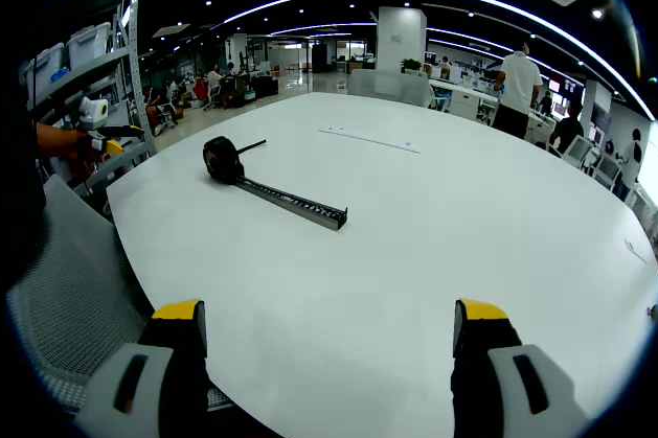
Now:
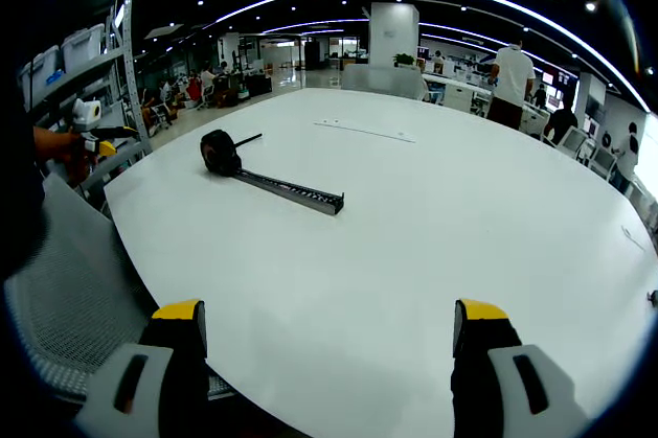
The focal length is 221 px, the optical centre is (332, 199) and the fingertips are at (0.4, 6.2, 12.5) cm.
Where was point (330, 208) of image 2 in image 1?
[333, 222]
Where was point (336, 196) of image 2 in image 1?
[339, 210]
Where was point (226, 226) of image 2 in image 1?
[227, 236]
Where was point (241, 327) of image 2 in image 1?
[241, 330]
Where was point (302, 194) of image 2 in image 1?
[305, 207]
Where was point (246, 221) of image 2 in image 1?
[247, 231]
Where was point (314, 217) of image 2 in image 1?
[316, 229]
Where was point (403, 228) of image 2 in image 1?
[406, 241]
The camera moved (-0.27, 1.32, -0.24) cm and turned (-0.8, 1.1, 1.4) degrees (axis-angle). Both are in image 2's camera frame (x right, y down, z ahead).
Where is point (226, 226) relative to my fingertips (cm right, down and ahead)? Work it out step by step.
In image 1: (227, 236)
Lens distortion: small
Corrected for the turn = (227, 236) rotated by (0.8, -1.1, -1.4) degrees = (223, 236)
Shift in y = 236 - 226 = 10 px
Pixels from centre = 236 - 199 = 37 px
Depth = (focal length · move down - pixels from centre · move ahead) / shift = (221 · 1.32 - 37 · (-0.24)) / 10 = (291.72 - (-8.88)) / 10 = 300.6 / 10 = 30.1 cm
Right of the camera ≈ -15.7 cm
Down from the camera ≈ 4.0 cm
Offset = (right, down, depth) - fingertips = (-15.7, 4.0, 30.1) - (0.4, 6.2, 12.5) = (-16.1, -2.2, 17.6) cm
Between the fingers? no
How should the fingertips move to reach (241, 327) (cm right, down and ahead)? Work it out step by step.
In image 1: (241, 330)
Lens distortion: too large to triangulate
Depth ≈ 17.8 cm
Right of the camera ≈ -9.0 cm
Down from the camera ≈ 12.6 cm
Offset = (right, down, depth) - fingertips = (-9.0, 12.6, 17.8) - (0.4, 6.2, 12.5) = (-9.4, 6.4, 5.3) cm
Between the fingers? no
